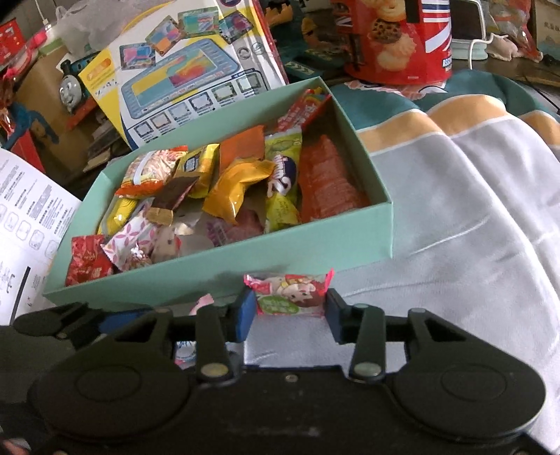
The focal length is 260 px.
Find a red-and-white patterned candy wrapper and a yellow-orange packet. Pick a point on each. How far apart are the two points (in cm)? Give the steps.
Red-and-white patterned candy wrapper: pixel (90, 264), depth ≈ 26.4 cm
Yellow-orange packet: pixel (224, 201), depth ≈ 22.1 cm
Offset across the image ≈ 21.5 cm
Depth offset = 26.4 - 22.1 = 4.3 cm
Total distance = √(offset across the image² + depth offset²) = √(21.5² + 4.3²) = 21.9 cm
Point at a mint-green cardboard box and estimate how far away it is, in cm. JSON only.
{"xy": [358, 237], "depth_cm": 15.5}
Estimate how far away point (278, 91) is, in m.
0.30
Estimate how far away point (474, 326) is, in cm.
12.7
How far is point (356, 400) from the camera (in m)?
0.05
